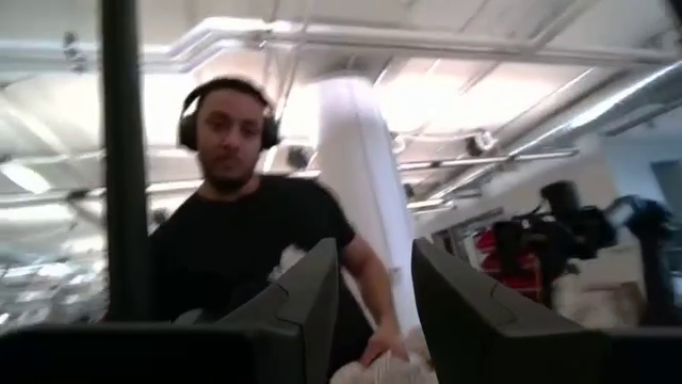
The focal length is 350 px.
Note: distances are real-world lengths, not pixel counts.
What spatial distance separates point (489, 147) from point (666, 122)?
2132mm

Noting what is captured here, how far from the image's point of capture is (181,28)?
7.243 ft

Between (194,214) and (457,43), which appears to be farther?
(457,43)

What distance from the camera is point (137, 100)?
0.24m

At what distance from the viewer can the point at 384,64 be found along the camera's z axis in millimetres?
2911

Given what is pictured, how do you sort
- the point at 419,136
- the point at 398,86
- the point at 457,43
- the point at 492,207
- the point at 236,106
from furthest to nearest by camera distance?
the point at 492,207 > the point at 419,136 > the point at 398,86 > the point at 457,43 > the point at 236,106

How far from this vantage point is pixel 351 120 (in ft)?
9.39

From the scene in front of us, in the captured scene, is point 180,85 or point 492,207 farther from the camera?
point 492,207

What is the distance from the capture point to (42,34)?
196.2cm

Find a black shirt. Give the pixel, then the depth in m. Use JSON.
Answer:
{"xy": [245, 256], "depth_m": 0.685}

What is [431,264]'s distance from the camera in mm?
88

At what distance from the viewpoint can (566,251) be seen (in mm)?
576

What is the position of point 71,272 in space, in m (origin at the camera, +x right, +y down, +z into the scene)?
(-3.171, 0.924, 3.996)

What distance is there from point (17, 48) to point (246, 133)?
1.96m

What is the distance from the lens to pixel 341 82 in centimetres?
296.4

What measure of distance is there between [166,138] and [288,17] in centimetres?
162.9

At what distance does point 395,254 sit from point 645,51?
3.28 m

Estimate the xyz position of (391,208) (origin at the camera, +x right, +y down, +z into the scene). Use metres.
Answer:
(0.375, 0.121, 2.741)
